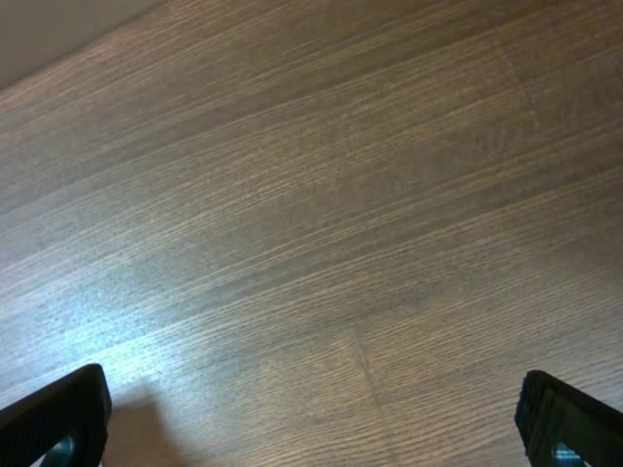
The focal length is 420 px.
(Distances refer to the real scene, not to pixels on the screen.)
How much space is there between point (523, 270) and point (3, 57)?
41.6 cm

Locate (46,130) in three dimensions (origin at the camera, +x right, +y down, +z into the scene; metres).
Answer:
(-0.216, -0.084, 0.344)

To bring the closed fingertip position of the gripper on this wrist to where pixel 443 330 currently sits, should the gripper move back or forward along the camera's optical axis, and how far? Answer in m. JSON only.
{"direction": "forward", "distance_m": 0.184}

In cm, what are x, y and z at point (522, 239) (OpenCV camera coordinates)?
(14.0, 0.4, 27.5)

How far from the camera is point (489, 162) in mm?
282

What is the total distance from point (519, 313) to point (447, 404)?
3.01 inches

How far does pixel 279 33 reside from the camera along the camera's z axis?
315 mm

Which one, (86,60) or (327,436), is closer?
(327,436)

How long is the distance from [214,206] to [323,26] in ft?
0.51

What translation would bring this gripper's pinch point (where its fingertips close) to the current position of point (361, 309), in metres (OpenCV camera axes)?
(0.033, 0.018, 0.195)

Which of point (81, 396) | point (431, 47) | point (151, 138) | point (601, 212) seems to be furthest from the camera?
point (151, 138)

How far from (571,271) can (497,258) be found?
4.7 cm

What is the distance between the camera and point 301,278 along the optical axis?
11.75 inches

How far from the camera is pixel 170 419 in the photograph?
30.8 centimetres

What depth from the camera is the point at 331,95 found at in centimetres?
30.5

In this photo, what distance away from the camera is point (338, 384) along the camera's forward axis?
0.29m

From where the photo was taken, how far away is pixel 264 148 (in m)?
0.31

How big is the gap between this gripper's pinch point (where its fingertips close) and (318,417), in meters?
0.21

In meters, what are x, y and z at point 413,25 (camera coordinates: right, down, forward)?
(0.073, -0.149, 0.298)

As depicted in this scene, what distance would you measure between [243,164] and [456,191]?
153 millimetres

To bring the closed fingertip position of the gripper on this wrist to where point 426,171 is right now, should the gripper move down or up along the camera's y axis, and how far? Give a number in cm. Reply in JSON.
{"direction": "up", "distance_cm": 7.7}

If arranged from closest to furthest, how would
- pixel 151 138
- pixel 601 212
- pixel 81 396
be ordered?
pixel 81 396, pixel 601 212, pixel 151 138

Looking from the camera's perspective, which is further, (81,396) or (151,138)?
(151,138)

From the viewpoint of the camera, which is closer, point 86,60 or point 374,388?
point 374,388

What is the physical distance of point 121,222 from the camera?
326 millimetres

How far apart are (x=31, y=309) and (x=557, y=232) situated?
0.39 meters

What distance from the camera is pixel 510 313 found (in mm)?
272
